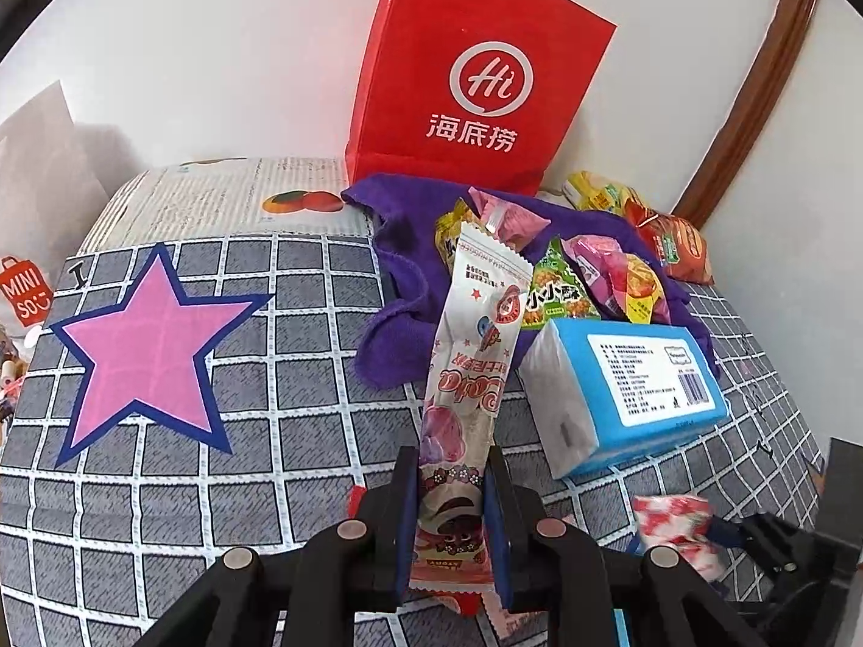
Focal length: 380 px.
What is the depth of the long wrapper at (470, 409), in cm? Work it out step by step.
Physical size ≈ 2.3 cm
Edge pixels: (425, 403), (498, 413)
Apparent size = √((498 - 425)² + (413 - 403)²) = 74 px
Depth = focal length · physical size / apparent size = 380 · 2.3 / 74 = 11.8 cm
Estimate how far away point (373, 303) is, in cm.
27.0
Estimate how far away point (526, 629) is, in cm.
15.6
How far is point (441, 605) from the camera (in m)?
0.160
